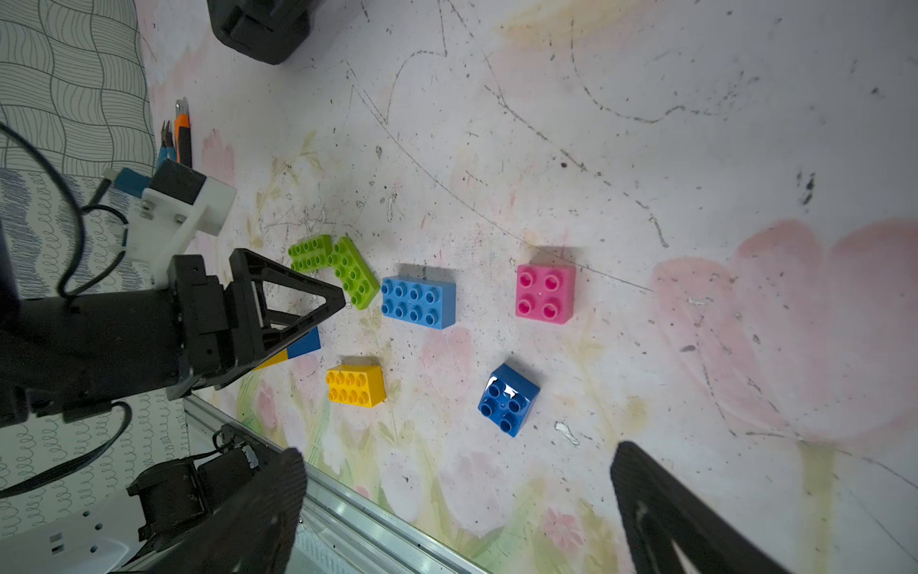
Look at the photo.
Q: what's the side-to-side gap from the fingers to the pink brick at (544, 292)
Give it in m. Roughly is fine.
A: 0.05m right
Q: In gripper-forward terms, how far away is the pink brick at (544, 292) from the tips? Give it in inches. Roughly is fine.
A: 4in
